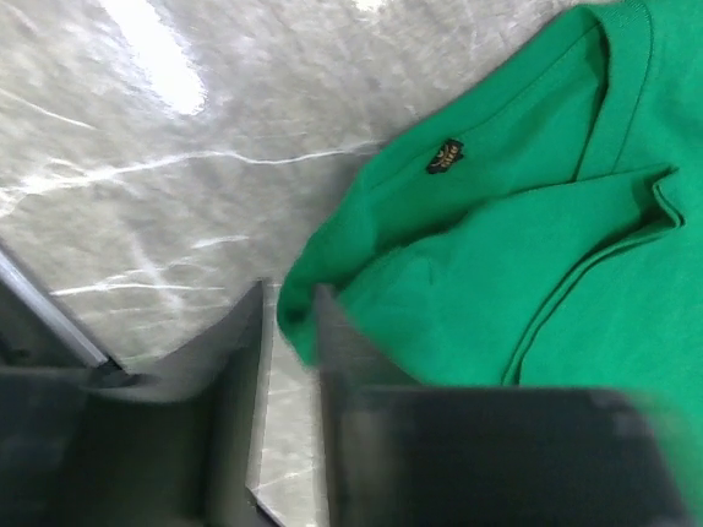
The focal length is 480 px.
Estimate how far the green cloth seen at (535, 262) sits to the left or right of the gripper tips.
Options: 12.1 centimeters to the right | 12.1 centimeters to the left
12.1 centimeters to the right
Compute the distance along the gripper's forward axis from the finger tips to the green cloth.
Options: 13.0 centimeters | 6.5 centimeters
6.5 centimeters
